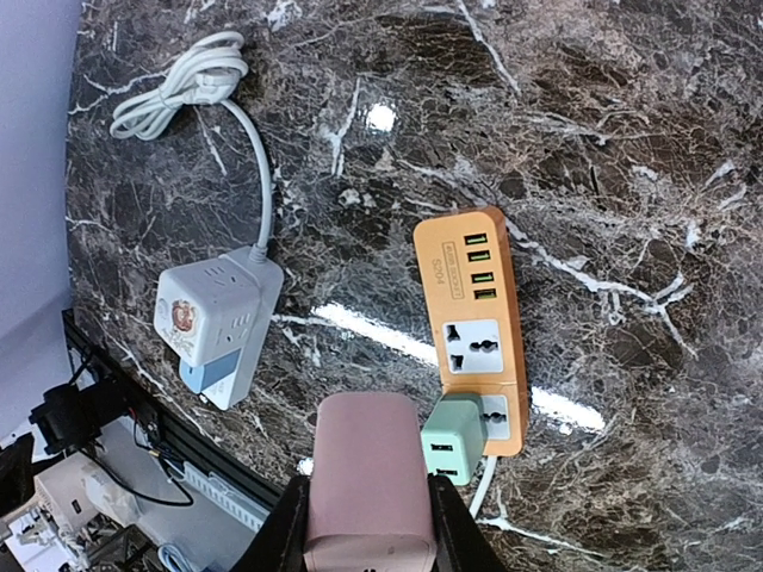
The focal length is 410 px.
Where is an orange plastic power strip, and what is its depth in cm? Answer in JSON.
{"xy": [461, 249], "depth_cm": 22.3}
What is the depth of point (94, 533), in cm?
251.0
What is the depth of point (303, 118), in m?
0.279
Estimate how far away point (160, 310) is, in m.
0.269
